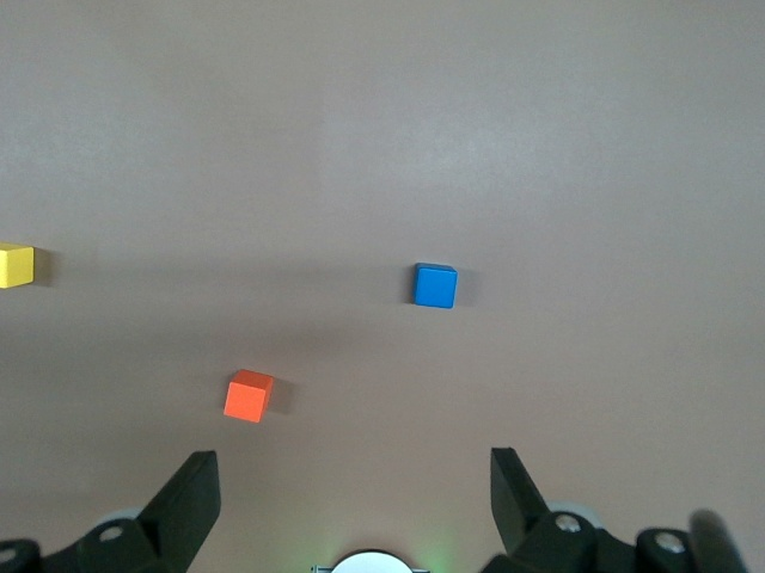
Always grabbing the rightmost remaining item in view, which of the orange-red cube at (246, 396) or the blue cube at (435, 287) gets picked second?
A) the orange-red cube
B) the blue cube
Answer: A
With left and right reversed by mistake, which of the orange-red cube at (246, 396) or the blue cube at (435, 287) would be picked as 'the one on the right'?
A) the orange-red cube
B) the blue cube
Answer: A
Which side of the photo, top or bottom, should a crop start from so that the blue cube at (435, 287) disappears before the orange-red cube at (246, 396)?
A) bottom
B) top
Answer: B
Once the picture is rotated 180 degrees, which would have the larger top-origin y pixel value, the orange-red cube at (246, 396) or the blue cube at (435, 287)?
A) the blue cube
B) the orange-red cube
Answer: A
